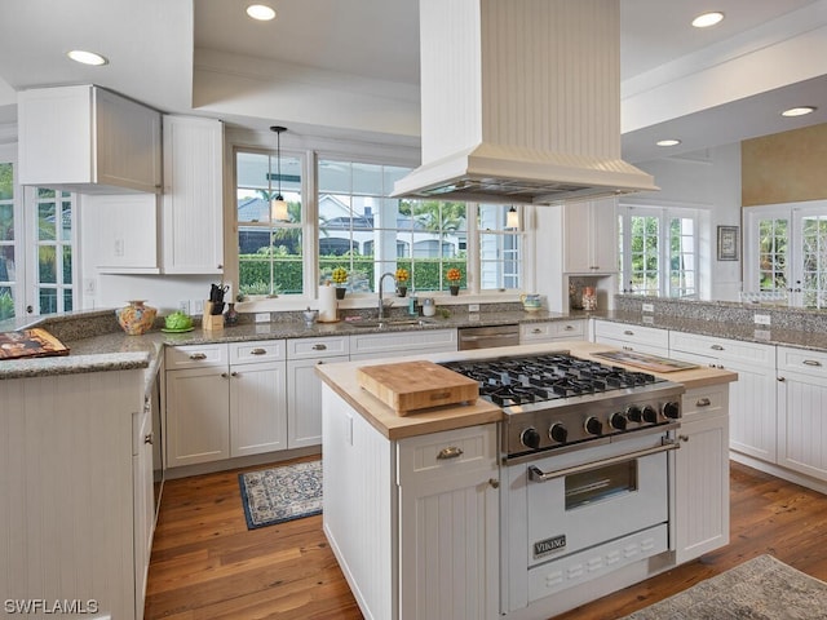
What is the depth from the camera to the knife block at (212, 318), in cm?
357.2
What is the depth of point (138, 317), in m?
3.328
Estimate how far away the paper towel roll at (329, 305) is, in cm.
404.3
